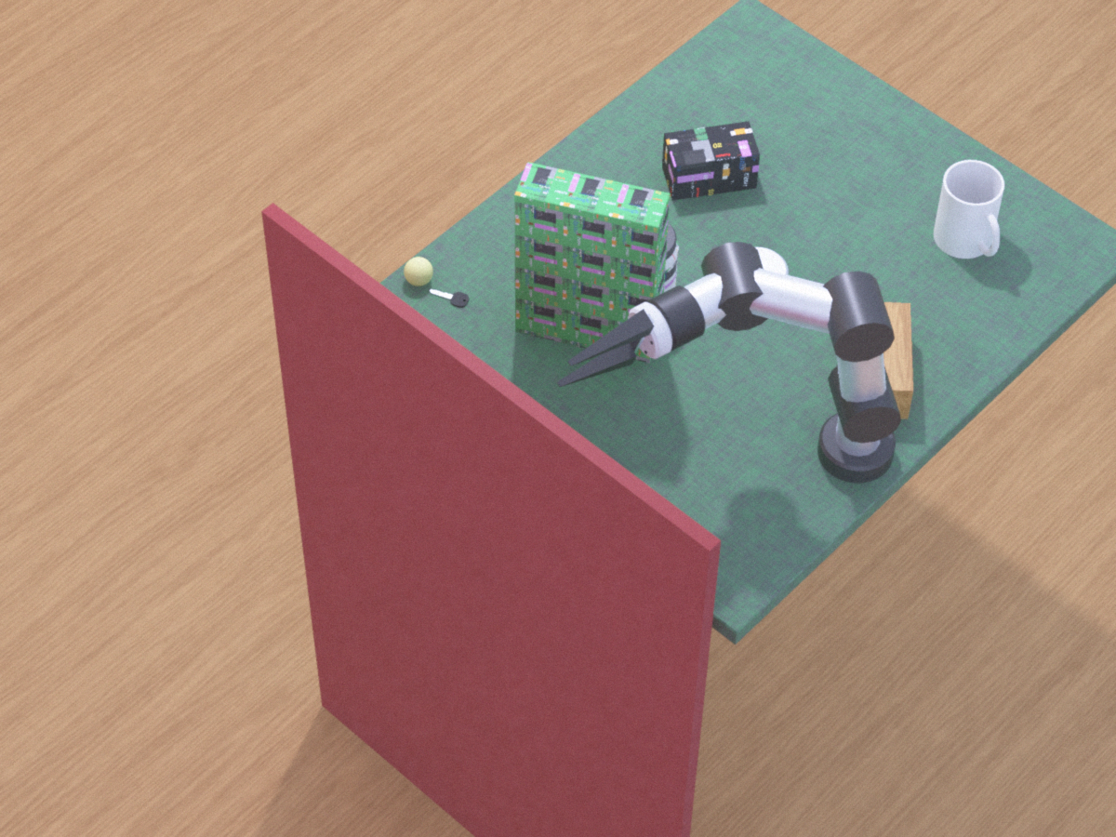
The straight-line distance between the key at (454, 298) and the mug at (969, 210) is 0.7 m.
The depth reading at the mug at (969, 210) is 3.6 m.
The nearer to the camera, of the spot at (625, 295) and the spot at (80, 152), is the spot at (625, 295).
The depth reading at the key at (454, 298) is 3.6 m.
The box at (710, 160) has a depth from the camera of 3.7 m.
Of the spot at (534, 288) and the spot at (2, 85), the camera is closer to the spot at (534, 288).
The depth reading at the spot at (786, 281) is 3.3 m.
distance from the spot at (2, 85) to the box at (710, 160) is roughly 2.0 m
